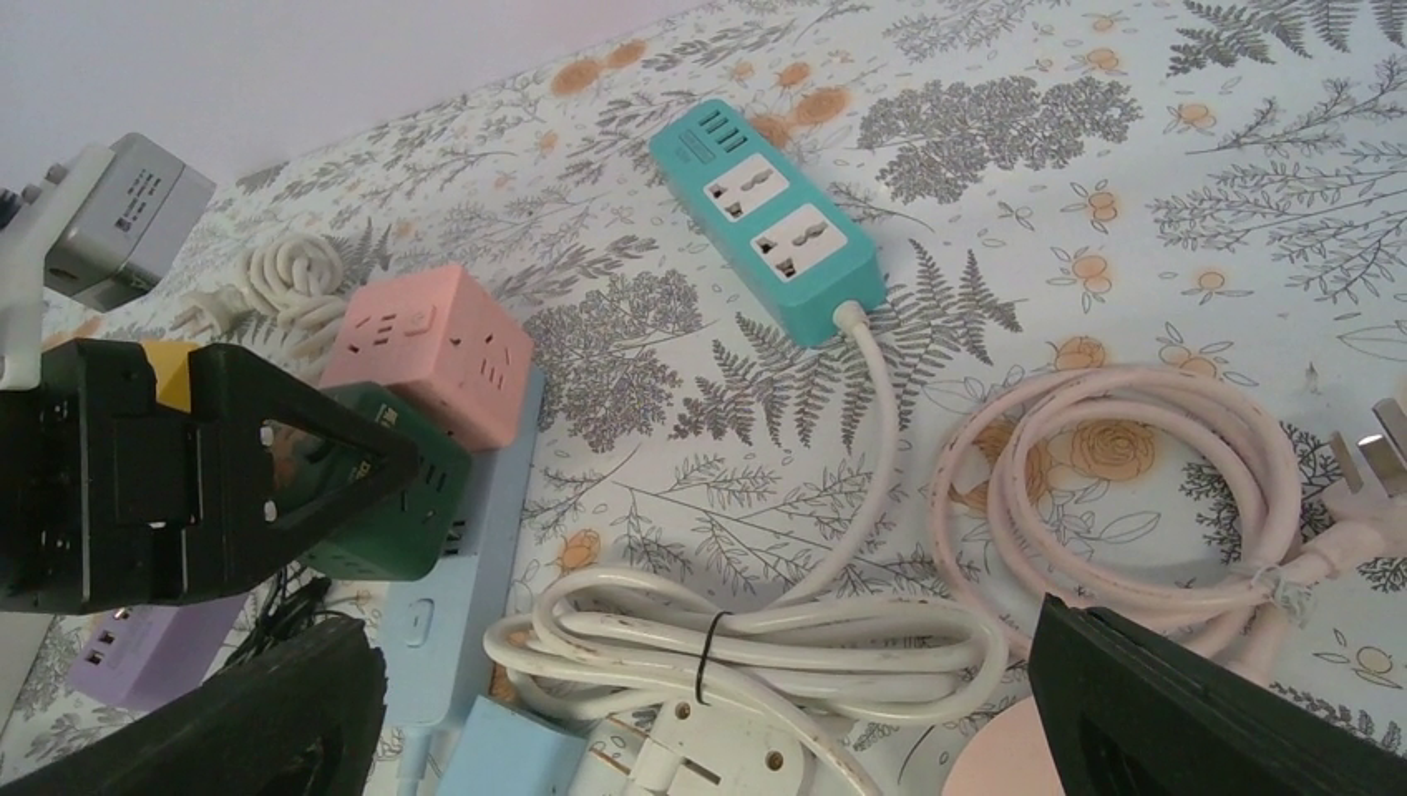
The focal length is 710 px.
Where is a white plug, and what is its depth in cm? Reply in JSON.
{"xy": [732, 765], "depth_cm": 23.1}
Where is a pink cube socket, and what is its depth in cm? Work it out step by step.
Position in the image: (430, 352)
Opposite edges: (347, 309), (528, 384)
Size in pixels = √((528 − 347)² + (384 − 309)²) = 196 px
Actual size ≈ 8.3 cm
Distance = focal length × actual size / size in pixels = 710 × 8.3 / 196 = 30.1 cm
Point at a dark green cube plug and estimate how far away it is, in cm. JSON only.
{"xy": [374, 499], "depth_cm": 23.5}
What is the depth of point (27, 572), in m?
0.174
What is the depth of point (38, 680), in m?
0.387
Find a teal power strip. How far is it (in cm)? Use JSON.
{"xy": [772, 224], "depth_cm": 32.6}
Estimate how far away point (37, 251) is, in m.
0.181
